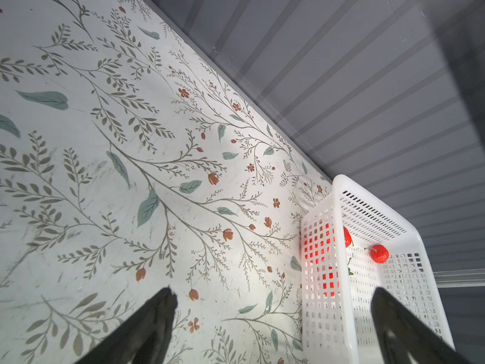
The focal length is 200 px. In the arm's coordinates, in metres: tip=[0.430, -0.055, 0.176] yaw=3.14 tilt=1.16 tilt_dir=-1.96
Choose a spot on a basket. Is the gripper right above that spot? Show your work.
Basket: pixel (336, 220)
Where the gripper would land: (165, 307)
Offset right in the image ≈ 0.152 m
Offset up in the image ≈ 0.088 m
Image right, in the arm's axes = (cos(yaw), sin(yaw)) = (cos(3.14), sin(3.14)) = (-1.000, 0.002)
Image up, in the arm's axes = (-sin(yaw), cos(yaw)) = (-0.002, -1.000)
Move = offset right × image right + offset up × image up = 0.152 × (-1.000, 0.002) + 0.088 × (-0.002, -1.000) = (-0.152, -0.088) m
New position = tip + move = (0.430, -0.055) + (-0.152, -0.088) = (0.278, -0.143) m
Distance to move = √((-0.152)² + (-0.088)²) = 0.176 m
Lined up (within 0.02 m)? 0.176 ≥ 0.02, so no
